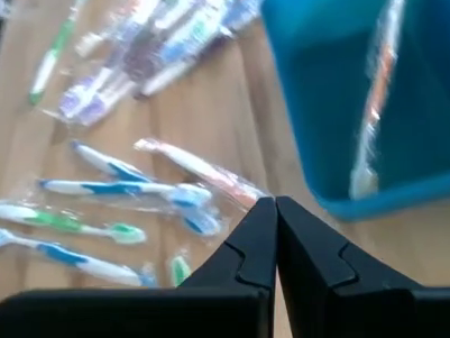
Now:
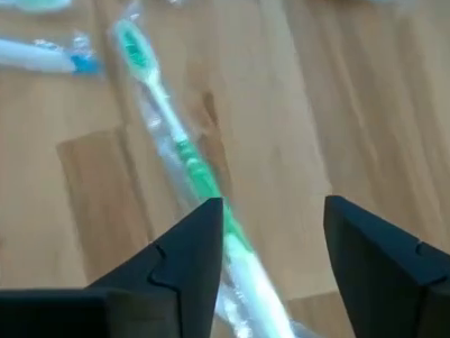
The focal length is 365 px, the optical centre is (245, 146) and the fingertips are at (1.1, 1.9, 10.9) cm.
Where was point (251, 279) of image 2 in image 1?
out of view
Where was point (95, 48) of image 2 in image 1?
[156, 274]
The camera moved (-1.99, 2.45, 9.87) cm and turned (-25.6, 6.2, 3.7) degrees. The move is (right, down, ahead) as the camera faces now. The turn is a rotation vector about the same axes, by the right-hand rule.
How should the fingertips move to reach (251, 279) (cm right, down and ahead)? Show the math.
Same point in image 1: out of view, so can't triangulate
Depth by eye ≈ 16.3 cm
Right of the camera = (x - centre x) × depth / focal length = (251 - 245) × 16.3 / 365 = 0.3 cm
Down from the camera = (y - centre y) × depth / focal length = (279 - 146) × 16.3 / 365 = 5.9 cm
From the fingertips = (right, down, depth) - fingertips = (0.3, 5.9, 16.3) - (1.1, 1.9, 10.9) = (-0.8, 4.0, 5.4) cm
Between the fingers? no
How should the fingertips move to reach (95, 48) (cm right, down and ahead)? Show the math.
Same point in image 1: (156, 274)
Lens distortion: small
Without the rotation = (156, 274) rotated by (25.6, -6.2, -3.7) degrees = (122, 114)
Shift in y = 114 - 48 = 66 px
Pixels from centre = 114 - 146 = -32 px
Depth = (focal length × move down - pixels from centre × move ahead) / shift = (365 × 2.45 - (-32) × 9.87) / 66 = (894.25 - (-315.84)) / 66 = 1210.09 / 66 = 18.3 cm
Right of the camera = (x - centre x) × depth / focal length = (95 - 245) × 18.3 / 365 = -7.5 cm
Down from the camera = (y - centre y) × depth / focal length = (48 - 146) × 18.3 / 365 = -4.9 cm
From the fingertips = (right, down, depth) - fingertips = (-7.5, -4.9, 18.3) - (1.1, 1.9, 10.9) = (-8.6, -6.8, 7.4) cm
Between the fingers? no
